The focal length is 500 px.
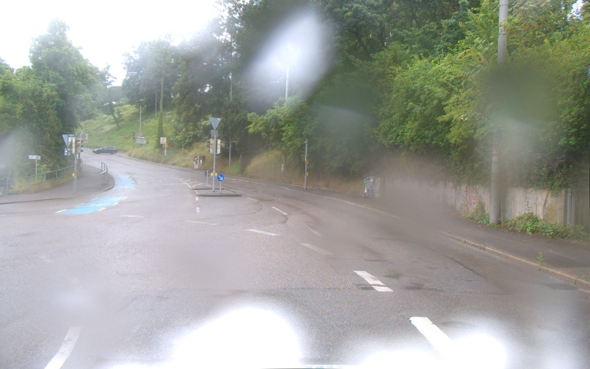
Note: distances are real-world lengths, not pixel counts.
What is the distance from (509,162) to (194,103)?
4219cm

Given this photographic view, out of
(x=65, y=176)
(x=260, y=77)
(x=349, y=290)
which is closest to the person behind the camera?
(x=349, y=290)

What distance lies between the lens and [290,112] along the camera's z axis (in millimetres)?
33771

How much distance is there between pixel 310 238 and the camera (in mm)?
12277

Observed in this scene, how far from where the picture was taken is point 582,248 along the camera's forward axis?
10.4 meters

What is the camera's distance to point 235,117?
5062cm

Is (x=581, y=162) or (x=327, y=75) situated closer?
(x=581, y=162)

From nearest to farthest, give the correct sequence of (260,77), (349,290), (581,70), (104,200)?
(349,290)
(581,70)
(104,200)
(260,77)

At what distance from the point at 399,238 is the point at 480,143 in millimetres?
5665

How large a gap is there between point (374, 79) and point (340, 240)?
49.5 feet

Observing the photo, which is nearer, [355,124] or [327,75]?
[355,124]

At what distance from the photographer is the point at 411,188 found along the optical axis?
23.5 m

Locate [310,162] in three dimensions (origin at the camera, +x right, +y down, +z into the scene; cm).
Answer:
(76, -131, 3626)

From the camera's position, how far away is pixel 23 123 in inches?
1264

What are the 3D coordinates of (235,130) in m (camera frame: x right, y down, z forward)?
(-6.66, -5.02, 51.65)

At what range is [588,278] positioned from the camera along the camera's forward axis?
7.73 m

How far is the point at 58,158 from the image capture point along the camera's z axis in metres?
35.0

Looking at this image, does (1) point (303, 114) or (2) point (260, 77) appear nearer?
(1) point (303, 114)

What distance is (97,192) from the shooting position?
30295 millimetres

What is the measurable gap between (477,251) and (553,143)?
3878mm

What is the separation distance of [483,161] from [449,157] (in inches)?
112

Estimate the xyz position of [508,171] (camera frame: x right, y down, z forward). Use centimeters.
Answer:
(641, -29, 1524)

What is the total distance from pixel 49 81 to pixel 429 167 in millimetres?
28711
